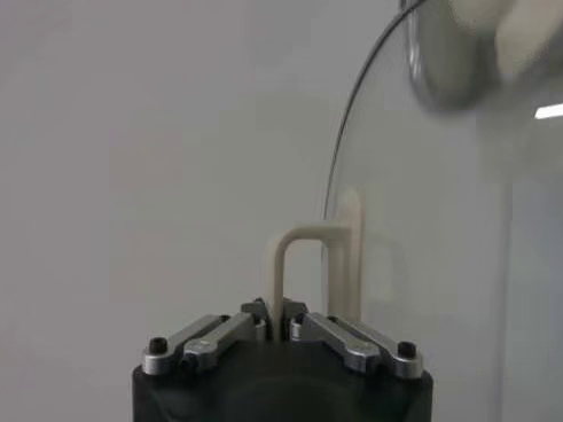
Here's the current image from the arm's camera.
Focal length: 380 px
(1) What distance separates the point at (234, 149) from the camera?
Solution: Roughly 55.0cm
(2) Distance of the point at (201, 302) from the lens?
Solution: Roughly 56.0cm
(3) Given 20cm, is the point at (241, 68) nearer the camera than that? (yes/no)
Solution: No
